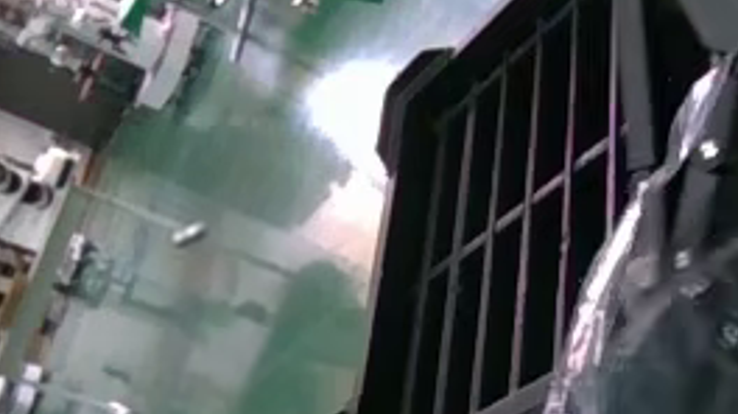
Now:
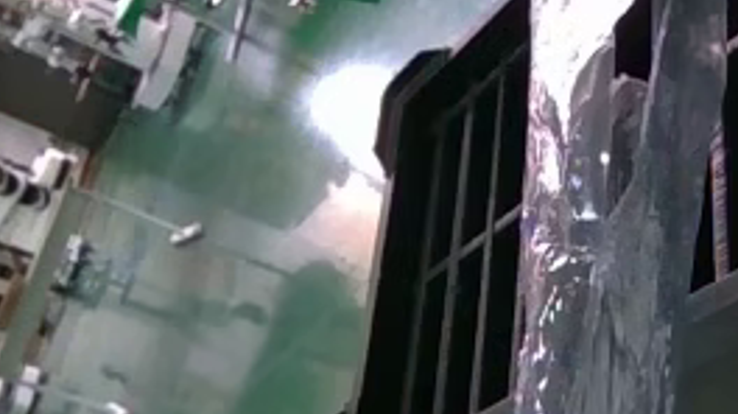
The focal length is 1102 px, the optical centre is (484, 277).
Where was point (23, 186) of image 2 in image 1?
[26, 184]
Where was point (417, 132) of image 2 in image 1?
[419, 132]
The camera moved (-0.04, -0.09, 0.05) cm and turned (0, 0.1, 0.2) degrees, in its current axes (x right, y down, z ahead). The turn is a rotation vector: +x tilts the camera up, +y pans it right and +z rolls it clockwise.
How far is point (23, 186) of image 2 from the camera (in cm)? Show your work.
In image 1: (26, 184)
Lens distortion: small
Corrected for the turn = (26, 184) rotated by (0, -0.1, -0.2) degrees = (23, 186)
Parallax in x = 23 - 23 = 0 px, too small to triangulate
Depth by eye ≈ 467.3 cm
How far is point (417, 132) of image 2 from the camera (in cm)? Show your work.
In image 1: (419, 132)
Lens distortion: small
Corrected for the turn = (419, 132) rotated by (0, -0.1, -0.2) degrees = (417, 132)
Parallax in x = 417 - 417 = 0 px, too small to triangulate
Depth by eye ≈ 78.3 cm
